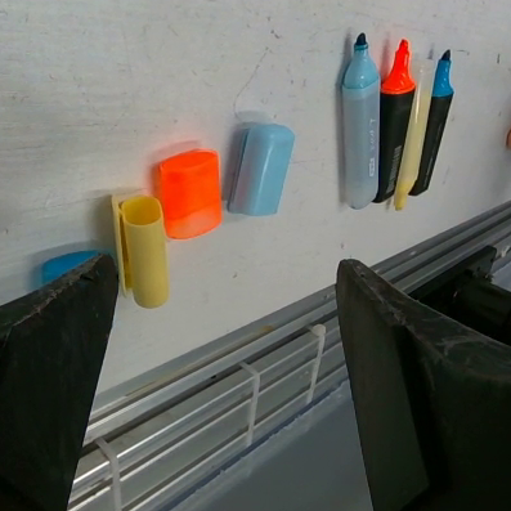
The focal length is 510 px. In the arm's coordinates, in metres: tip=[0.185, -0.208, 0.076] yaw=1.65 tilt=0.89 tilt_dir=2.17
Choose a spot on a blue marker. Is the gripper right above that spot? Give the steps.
Blue marker: pixel (442, 90)
Where the gripper would land: (121, 211)
Gap right in the picture ≈ 0.235 m
Gap up in the picture ≈ 0.001 m
Picture right, in the arm's axes = (cos(yaw), sin(yaw)) = (cos(1.65), sin(1.65)) = (-0.079, 0.997)
Picture up, in the arm's axes = (-sin(yaw), cos(yaw)) = (-0.997, -0.079)
Move = gap right × picture right + gap up × picture up = 0.235 × (-0.079, 0.997) + 0.001 × (-0.997, -0.079) = (-0.020, 0.234) m
New position = tip + move = (0.185, -0.208) + (-0.020, 0.234) = (0.165, 0.026) m
Distance to move = √((-0.020)² + 0.234²) = 0.235 m
Lined up (within 0.02 m)? 0.235 ≥ 0.02, so no
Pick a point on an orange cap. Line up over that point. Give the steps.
Orange cap: pixel (188, 175)
Where the gripper would land: (121, 211)
Gap right in the picture ≈ 0.030 m
Gap up in the picture ≈ 0.006 m
Picture right, in the arm's axes = (cos(yaw), sin(yaw)) = (cos(1.65), sin(1.65)) = (-0.079, 0.997)
Picture up, in the arm's axes = (-sin(yaw), cos(yaw)) = (-0.997, -0.079)
Move = gap right × picture right + gap up × picture up = 0.030 × (-0.079, 0.997) + 0.006 × (-0.997, -0.079) = (-0.008, 0.029) m
New position = tip + move = (0.185, -0.208) + (-0.008, 0.029) = (0.177, -0.179) m
Distance to move = √((-0.008)² + 0.029²) = 0.030 m
Lined up already (within 0.02 m)? 0.030 ≥ 0.02, so no
